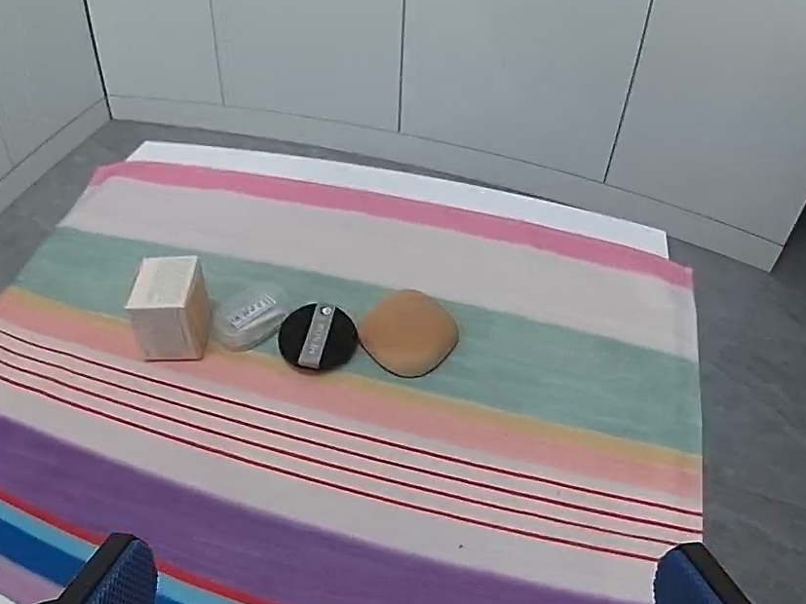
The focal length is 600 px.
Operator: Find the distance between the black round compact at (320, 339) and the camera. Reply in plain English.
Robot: Close to 394 mm.
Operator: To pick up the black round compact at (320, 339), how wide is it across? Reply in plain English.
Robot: About 54 mm, judging by the image.
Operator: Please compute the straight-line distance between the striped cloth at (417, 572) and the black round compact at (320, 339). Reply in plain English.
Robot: Straight line: 165 mm.
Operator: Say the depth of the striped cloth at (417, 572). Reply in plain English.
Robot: 314 mm or so.
